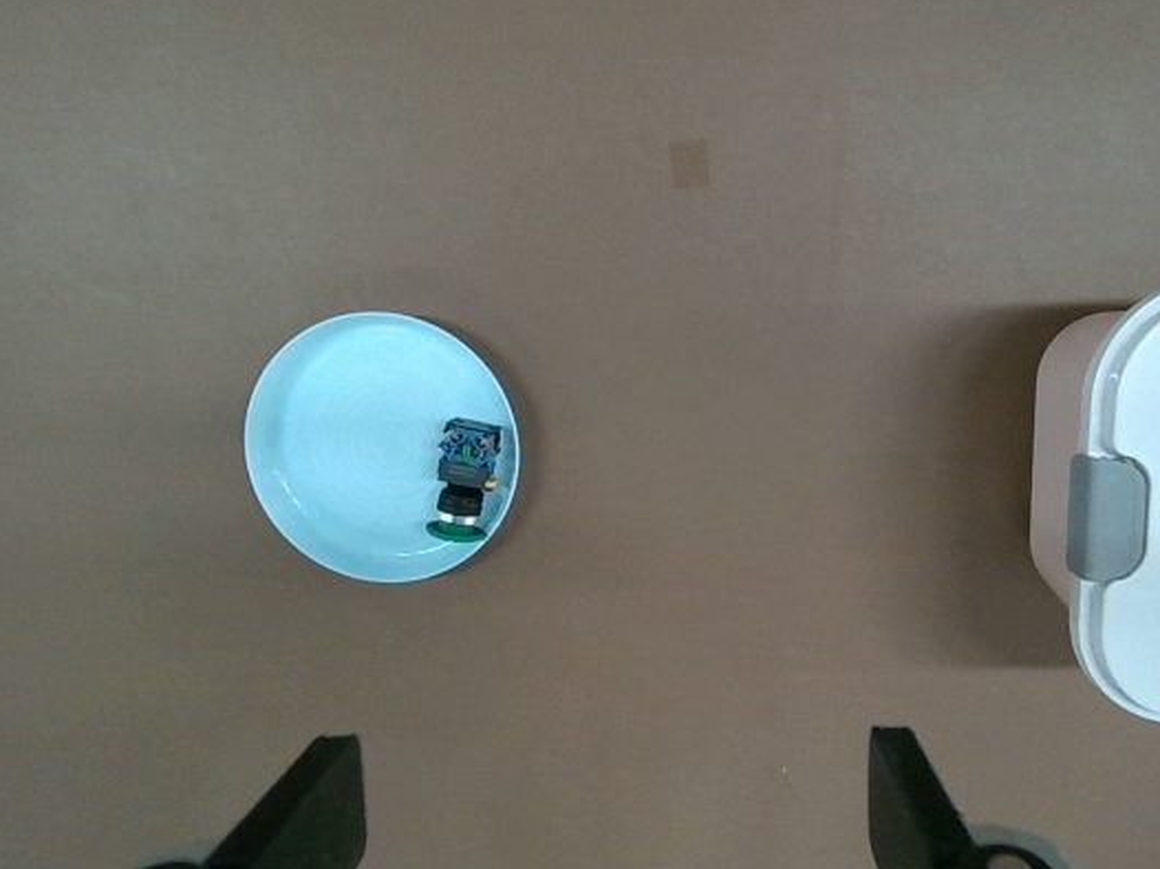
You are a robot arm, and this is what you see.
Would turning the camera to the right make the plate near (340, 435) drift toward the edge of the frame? Yes.
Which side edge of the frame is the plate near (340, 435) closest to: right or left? Left.
